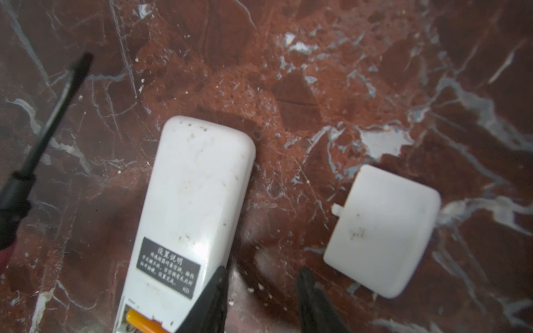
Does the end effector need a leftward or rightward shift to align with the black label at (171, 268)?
Left
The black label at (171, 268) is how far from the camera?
98 mm
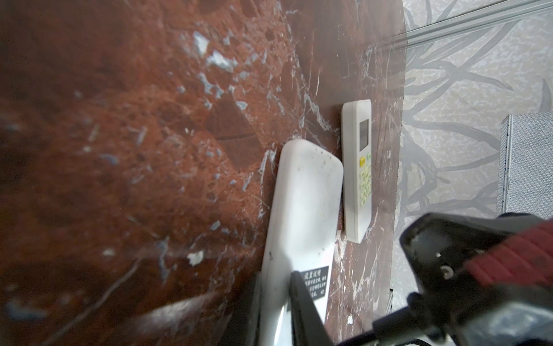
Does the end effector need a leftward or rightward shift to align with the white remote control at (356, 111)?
Right
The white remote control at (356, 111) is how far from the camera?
163 mm
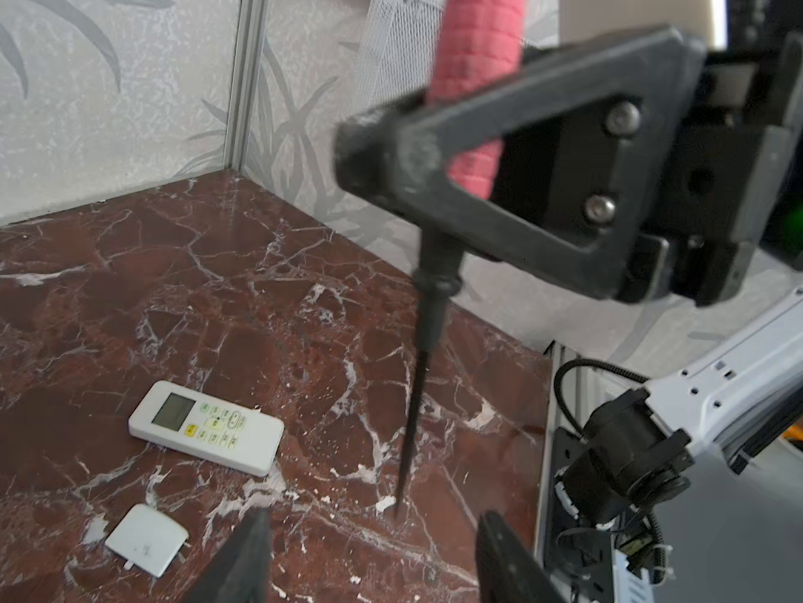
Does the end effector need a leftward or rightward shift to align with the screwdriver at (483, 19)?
Right
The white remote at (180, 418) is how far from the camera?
379 mm
